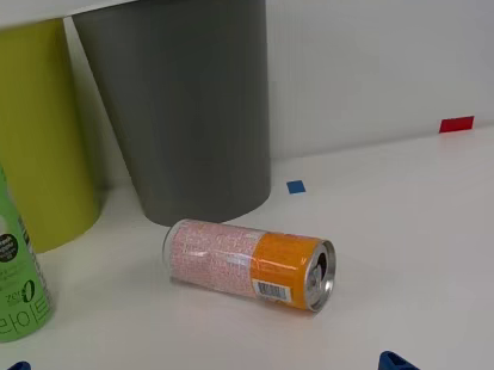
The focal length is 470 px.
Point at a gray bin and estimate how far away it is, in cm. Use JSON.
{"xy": [189, 99], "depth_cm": 43.7}
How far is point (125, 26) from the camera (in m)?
0.402
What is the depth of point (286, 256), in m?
0.328
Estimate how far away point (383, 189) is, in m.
0.513
